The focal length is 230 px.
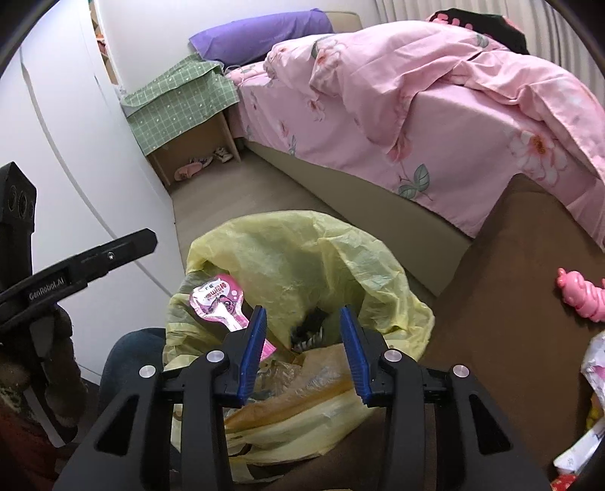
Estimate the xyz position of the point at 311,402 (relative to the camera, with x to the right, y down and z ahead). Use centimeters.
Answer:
(0.5, 8.7, 11.8)

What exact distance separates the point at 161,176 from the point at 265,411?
187.8cm

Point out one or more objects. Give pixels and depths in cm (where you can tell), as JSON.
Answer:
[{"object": "brown table", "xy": [503, 340]}, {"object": "pink wrapper", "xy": [223, 302], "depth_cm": 20.5}, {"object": "dark crumpled wrapper", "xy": [308, 332], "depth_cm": 23.1}]

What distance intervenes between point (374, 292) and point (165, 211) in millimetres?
1298

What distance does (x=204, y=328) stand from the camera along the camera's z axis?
0.653 feet

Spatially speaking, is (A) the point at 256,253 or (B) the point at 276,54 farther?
(B) the point at 276,54

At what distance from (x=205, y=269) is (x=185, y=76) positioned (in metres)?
1.410

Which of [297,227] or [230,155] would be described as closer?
[297,227]

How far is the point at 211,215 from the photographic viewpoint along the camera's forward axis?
3.899ft

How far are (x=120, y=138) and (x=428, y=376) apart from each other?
125.8cm

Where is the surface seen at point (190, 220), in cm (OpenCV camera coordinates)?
(-63.9, -19.1, 121.3)

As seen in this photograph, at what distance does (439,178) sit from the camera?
0.394m

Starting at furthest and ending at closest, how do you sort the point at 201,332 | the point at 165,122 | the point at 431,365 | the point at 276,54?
1. the point at 165,122
2. the point at 276,54
3. the point at 201,332
4. the point at 431,365

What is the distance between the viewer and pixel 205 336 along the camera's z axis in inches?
7.77

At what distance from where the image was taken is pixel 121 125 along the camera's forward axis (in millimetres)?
792

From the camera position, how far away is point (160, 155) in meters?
1.403

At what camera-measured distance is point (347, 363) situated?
0.420ft

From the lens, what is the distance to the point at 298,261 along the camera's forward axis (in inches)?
8.47
